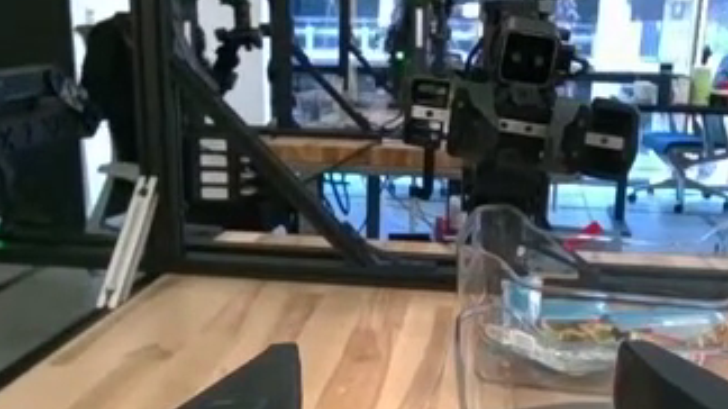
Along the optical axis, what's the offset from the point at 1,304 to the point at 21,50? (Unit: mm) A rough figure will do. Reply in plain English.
Looks like 2565 mm.
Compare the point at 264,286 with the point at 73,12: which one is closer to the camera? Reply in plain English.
It's the point at 264,286.
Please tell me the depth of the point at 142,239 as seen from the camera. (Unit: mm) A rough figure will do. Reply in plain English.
Roughly 758 mm from the viewpoint.
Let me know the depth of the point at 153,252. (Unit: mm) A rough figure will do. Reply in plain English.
806 mm or so.
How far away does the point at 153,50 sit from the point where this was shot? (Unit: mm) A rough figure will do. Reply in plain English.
I'd estimate 756 mm.
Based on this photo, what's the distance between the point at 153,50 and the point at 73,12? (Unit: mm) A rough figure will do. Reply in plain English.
approx 2994 mm
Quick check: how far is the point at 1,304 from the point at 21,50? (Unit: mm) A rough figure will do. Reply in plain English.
Roughly 2897 mm in a straight line.
